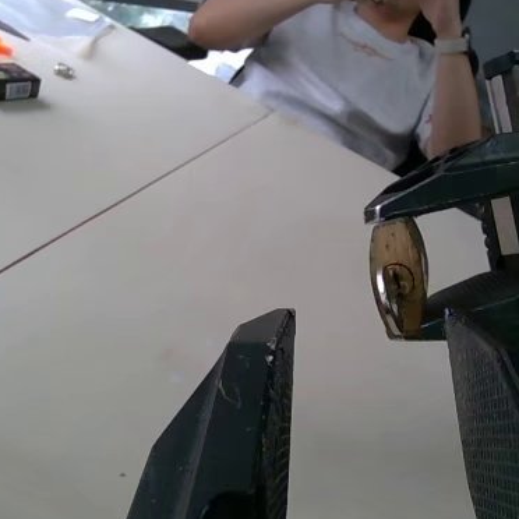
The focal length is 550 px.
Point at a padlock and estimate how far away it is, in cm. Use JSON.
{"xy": [398, 278], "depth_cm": 11.7}
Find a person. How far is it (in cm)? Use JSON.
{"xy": [359, 45], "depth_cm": 98.8}
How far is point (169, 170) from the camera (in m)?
0.411
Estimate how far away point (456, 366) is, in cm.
10.8
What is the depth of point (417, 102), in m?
1.012
